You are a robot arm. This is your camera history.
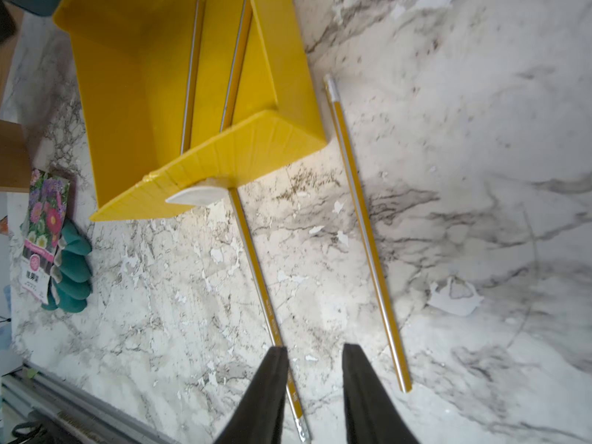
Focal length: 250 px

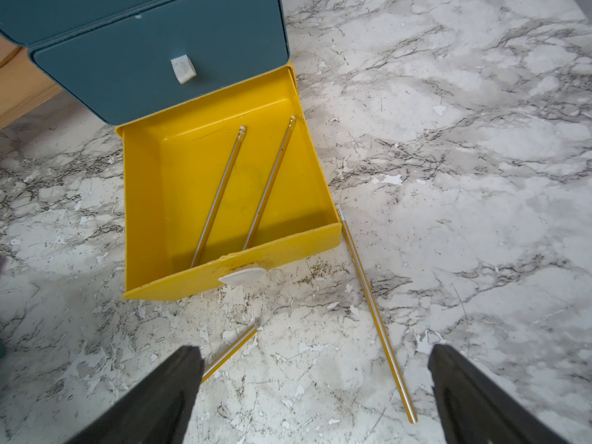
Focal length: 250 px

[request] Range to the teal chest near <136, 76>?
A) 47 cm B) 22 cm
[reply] B
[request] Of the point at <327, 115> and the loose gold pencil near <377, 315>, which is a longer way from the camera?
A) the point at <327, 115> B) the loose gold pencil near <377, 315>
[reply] A
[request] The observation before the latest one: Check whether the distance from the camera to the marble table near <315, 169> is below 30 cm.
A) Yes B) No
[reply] A
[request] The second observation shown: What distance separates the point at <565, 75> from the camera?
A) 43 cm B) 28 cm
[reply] B
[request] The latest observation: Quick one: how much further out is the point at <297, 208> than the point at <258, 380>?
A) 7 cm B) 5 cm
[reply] B
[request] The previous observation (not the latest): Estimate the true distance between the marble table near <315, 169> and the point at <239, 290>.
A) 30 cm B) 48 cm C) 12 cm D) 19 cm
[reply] C
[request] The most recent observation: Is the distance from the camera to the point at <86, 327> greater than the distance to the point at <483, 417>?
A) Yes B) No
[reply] A
